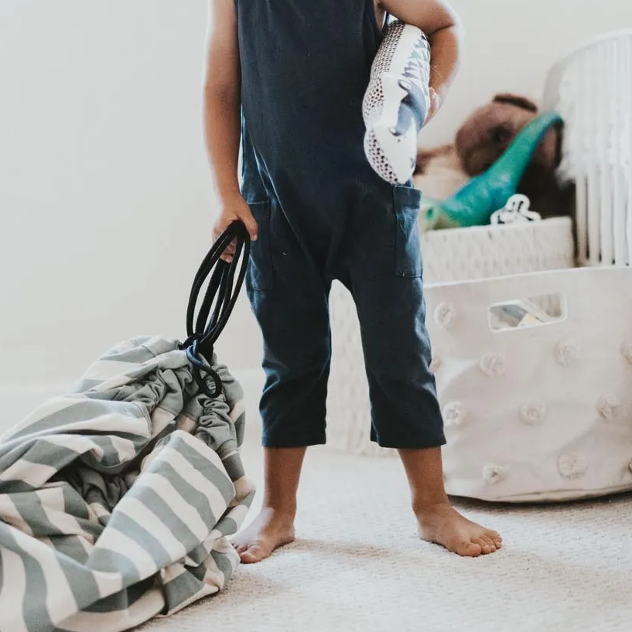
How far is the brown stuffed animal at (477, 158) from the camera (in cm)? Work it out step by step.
Opposite edges: (417, 182), (572, 183)
Physical size ≈ 25.7 cm
Size in the image = √((572 - 417)² + (183 - 182)²) = 155 px
Focal length ≈ 1130 px
Distance from the camera = focal length · physical size / size in the image = 1130 · 25.7 / 155 = 187.4 cm
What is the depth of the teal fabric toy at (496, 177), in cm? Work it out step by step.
Opposite edges: (420, 225), (561, 122)
Physical size ≈ 27.4 cm
Size in the image = √((561 - 420)² + (225 - 122)²) = 175 px
Distance from the camera = focal length · physical size / size in the image = 1130 · 27.4 / 175 = 176.9 cm
